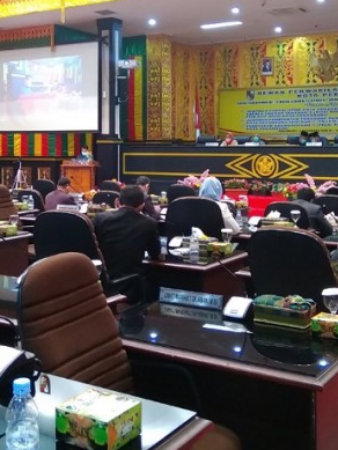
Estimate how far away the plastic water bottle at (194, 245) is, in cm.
368.0
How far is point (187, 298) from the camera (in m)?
2.63
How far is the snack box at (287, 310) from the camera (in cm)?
222.7
